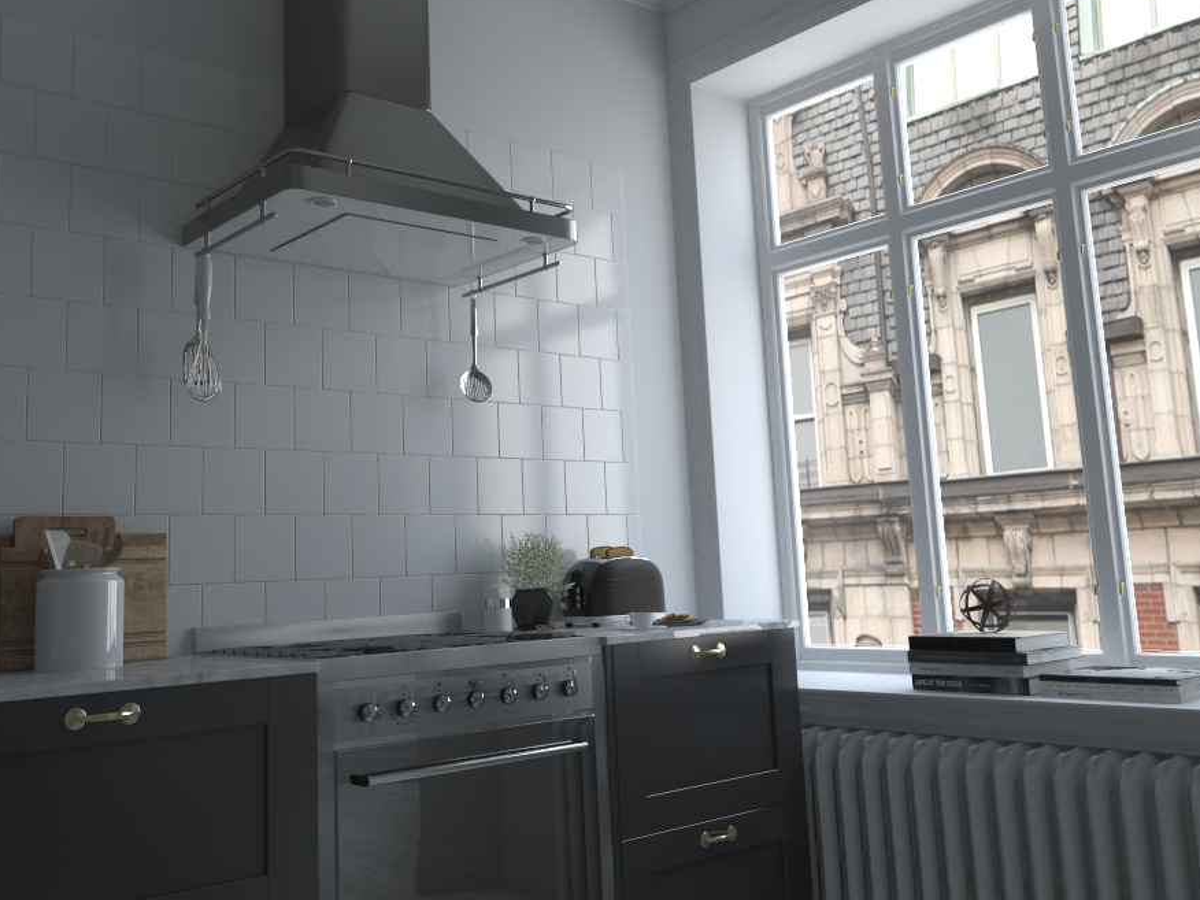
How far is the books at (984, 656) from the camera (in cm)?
327.6
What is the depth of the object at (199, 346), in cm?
293.4
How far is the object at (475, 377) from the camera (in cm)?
348.1
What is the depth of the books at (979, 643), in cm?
328.8
